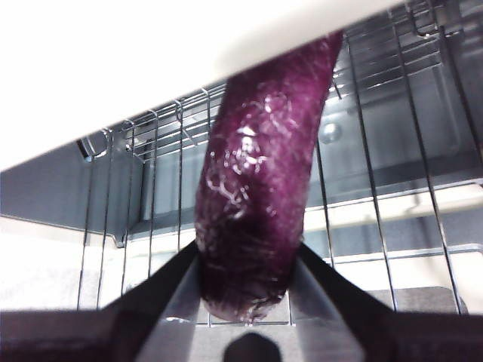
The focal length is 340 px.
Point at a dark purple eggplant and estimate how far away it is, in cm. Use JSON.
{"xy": [255, 175], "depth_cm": 9.4}
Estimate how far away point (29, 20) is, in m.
0.070
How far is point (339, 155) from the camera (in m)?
0.230
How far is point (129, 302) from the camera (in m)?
0.081
